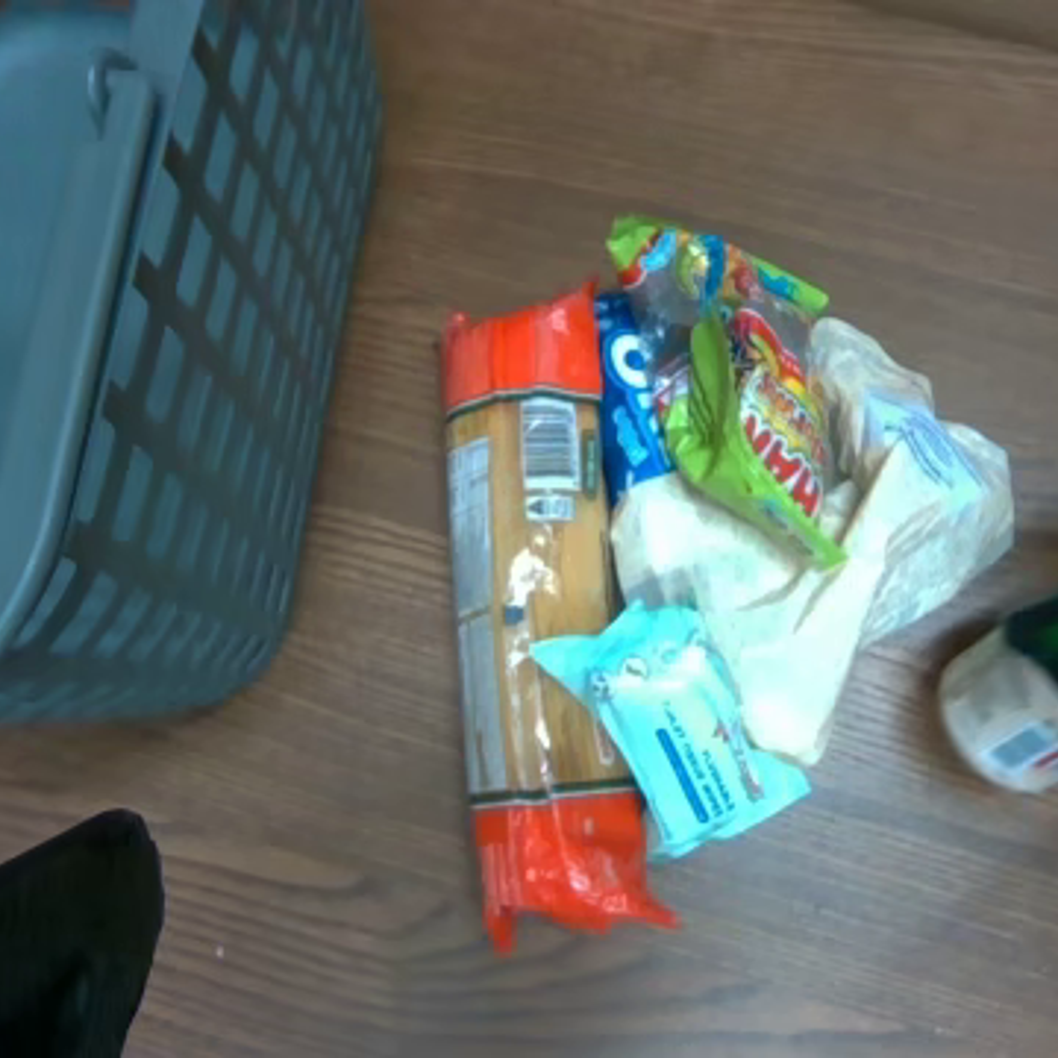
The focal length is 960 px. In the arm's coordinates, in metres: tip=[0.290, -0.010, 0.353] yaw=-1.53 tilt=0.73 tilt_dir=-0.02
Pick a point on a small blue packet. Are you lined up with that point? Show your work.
Small blue packet: pixel (642, 671)
Where the gripper would land, going straight down: (607, 818)
Error right in the image ≈ 0.012 m
Error up in the image ≈ 0.059 m
Image right, in the arm's axes = (cos(yaw), sin(yaw)) = (cos(-1.53), sin(-1.53)) = (0.041, -0.999)
Image up, in the arm's axes = (-sin(yaw), cos(yaw)) = (0.999, 0.041)
Move = error right * image right + error up * image up = 0.012 * (0.041, -0.999) + 0.059 * (0.999, 0.041) = (0.059, -0.010) m
Target = tip + move = (0.290, -0.010) + (0.059, -0.010) = (0.349, -0.020) m
Length of the move = sqrt(0.059^2 + (-0.010)^2) = 0.060 m
Lined up (within 0.02 m)? 0.060 >= 0.02, so no
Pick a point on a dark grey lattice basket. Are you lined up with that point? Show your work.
Dark grey lattice basket: pixel (42, 545)
Where the gripper would land, going straight down: (607, 818)
Error right in the image ≈ -0.132 m
Error up in the image ≈ 0.061 m
Image right, in the arm's axes = (cos(yaw), sin(yaw)) = (cos(-1.53), sin(-1.53)) = (0.041, -0.999)
Image up, in the arm's axes = (-sin(yaw), cos(yaw)) = (0.999, 0.041)
Move = error right * image right + error up * image up = -0.132 * (0.041, -0.999) + 0.061 * (0.999, 0.041) = (0.056, 0.134) m
Target = tip + move = (0.290, -0.010) + (0.056, 0.134) = (0.346, 0.124) m
Length of the move = sqrt(0.056^2 + 0.134^2) = 0.145 m
Lined up (within 0.02 m)? 0.145 >= 0.02, so no
